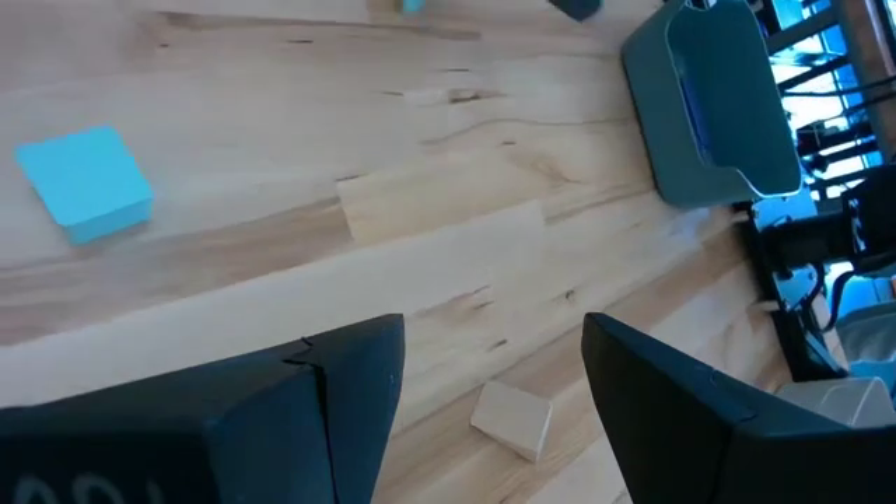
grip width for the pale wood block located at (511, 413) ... 4.1 cm
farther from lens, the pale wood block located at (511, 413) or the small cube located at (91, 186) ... The pale wood block
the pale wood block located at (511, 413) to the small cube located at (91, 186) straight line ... 22.2 cm
